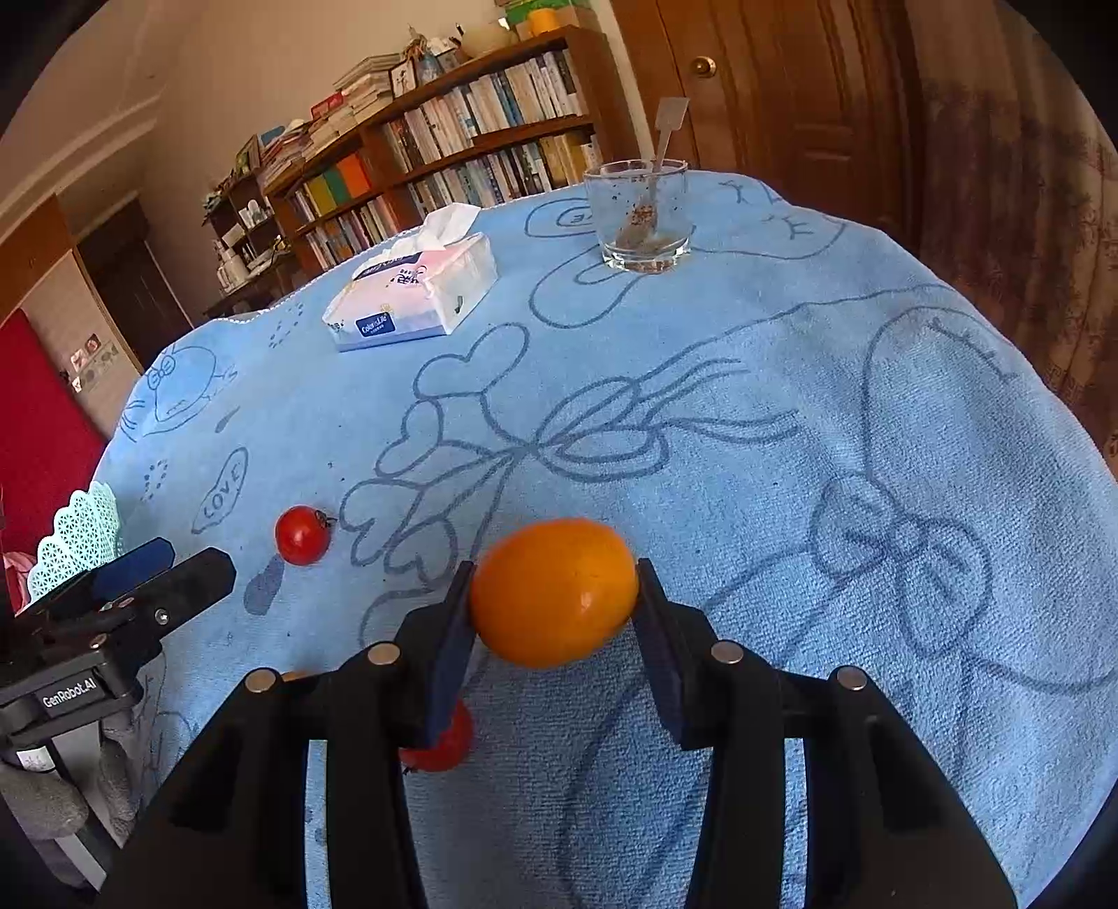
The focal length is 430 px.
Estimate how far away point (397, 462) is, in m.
0.21
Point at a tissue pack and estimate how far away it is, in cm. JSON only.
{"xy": [420, 295], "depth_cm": 26.4}
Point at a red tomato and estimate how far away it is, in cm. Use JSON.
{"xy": [452, 746], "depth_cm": 10.2}
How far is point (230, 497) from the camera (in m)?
0.24
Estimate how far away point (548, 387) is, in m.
0.21
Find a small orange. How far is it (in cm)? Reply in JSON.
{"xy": [553, 591], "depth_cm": 9.4}
